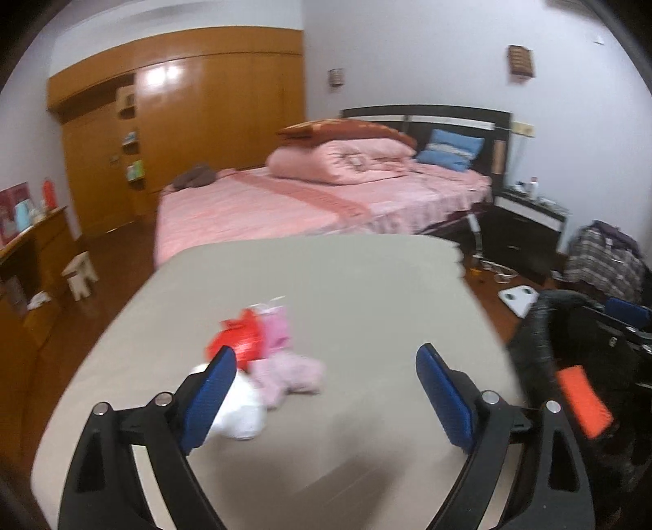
<question>Tell me how far into the scene the spot at (331, 68) sits, measured from the camera. Report lengths in centimetres. Roughly is fine. Say it as you would aloud.</question>
<answer>Two hundred twenty-eight centimetres</answer>
<question>Tell me the distance from the viewpoint to the spot at (518, 210). Report lengths in centimetres. Roughly is fine. Say it as you would aloud.</question>
<answer>One hundred eleven centimetres</answer>
<question>What's the depth to the spot at (266, 347) in centimetres? Roughly is fine. Say it as you would aloud.</question>
<answer>Twenty-three centimetres</answer>
